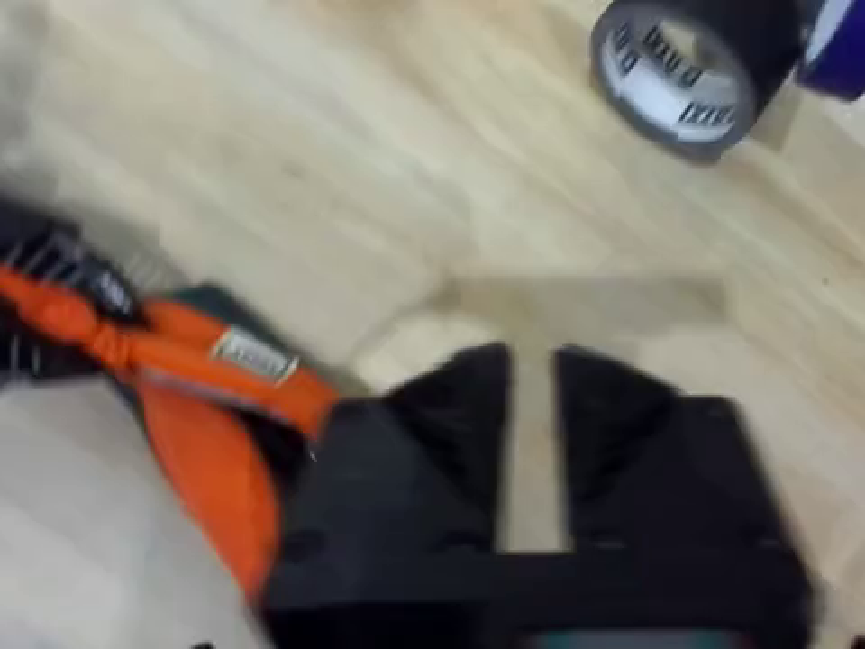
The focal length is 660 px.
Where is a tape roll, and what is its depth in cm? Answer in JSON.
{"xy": [725, 36], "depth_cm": 28.2}
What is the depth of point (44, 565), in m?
0.352
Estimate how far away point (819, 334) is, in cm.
40.0
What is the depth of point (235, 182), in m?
0.367
